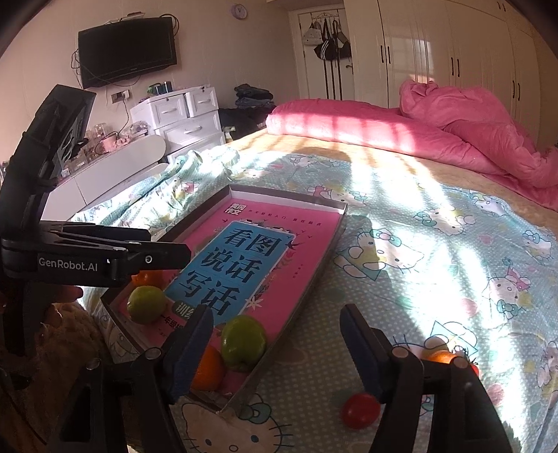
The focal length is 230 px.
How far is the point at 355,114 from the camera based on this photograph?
0.747 m

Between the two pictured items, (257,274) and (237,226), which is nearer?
(257,274)

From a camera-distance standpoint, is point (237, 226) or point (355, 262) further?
point (237, 226)

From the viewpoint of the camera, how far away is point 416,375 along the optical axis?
0.053 metres

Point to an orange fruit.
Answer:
(440,357)

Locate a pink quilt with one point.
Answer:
(482, 131)

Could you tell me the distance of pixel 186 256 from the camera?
6.08 inches

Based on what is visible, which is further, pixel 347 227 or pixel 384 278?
pixel 347 227

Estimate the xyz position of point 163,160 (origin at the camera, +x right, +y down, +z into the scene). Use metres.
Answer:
(-0.724, -0.435, 1.256)

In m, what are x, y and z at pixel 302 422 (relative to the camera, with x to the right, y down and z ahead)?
(0.019, 0.156, 0.129)

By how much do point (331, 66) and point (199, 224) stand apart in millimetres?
3344

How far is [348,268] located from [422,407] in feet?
0.597

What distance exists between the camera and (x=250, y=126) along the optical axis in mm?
1700

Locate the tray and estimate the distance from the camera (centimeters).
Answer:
[317, 271], 22.4 centimeters

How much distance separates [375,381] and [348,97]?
3.465m

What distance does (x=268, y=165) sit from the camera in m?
0.562

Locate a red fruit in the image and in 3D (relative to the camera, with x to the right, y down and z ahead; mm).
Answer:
(359, 410), at (61, 135, 118)

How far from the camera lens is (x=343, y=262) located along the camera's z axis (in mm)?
272

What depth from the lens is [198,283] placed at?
260 mm

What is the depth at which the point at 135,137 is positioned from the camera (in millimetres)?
1114

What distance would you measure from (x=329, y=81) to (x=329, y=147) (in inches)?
113.12
